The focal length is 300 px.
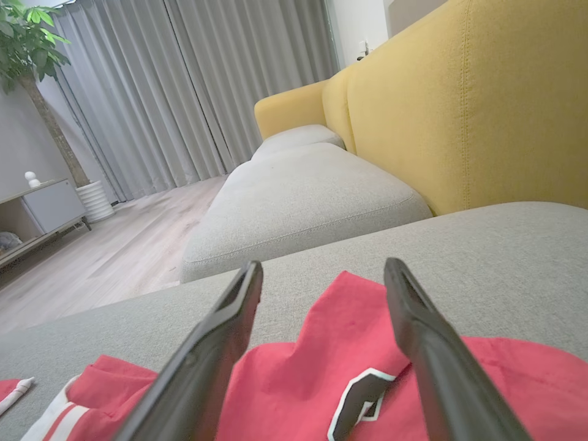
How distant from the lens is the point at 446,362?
0.205 ft

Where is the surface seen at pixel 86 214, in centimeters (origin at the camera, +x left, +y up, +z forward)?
(183.2, 4.6, 280.4)

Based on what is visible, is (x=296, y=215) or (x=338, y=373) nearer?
(x=338, y=373)

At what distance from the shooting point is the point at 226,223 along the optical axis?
0.69 m

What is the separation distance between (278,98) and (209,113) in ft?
3.71

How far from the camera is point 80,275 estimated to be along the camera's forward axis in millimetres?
1762

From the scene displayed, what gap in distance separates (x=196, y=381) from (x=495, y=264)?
0.30 m

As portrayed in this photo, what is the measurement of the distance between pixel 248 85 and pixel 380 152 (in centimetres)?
276.2

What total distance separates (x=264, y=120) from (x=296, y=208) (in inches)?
89.63

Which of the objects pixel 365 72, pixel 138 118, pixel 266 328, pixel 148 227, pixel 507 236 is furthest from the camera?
pixel 138 118

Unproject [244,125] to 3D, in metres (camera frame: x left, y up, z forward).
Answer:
(0.550, 1.062, 3.533)

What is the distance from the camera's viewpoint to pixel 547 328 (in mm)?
191

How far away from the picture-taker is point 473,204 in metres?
0.54

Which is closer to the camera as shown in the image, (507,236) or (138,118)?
(507,236)

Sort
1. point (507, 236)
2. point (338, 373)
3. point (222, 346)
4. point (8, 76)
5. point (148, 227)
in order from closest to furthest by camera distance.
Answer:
point (222, 346) < point (338, 373) < point (507, 236) < point (148, 227) < point (8, 76)

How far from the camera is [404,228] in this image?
1.380 feet

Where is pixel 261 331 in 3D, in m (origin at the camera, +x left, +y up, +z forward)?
(0.029, -0.101, 0.269)

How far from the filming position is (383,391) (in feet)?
0.50

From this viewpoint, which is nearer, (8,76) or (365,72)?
(365,72)

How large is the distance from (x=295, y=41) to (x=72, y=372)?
3566mm

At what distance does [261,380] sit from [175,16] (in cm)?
382.7

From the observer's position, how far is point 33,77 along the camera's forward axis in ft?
9.18

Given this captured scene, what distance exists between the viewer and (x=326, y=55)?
10.770 feet
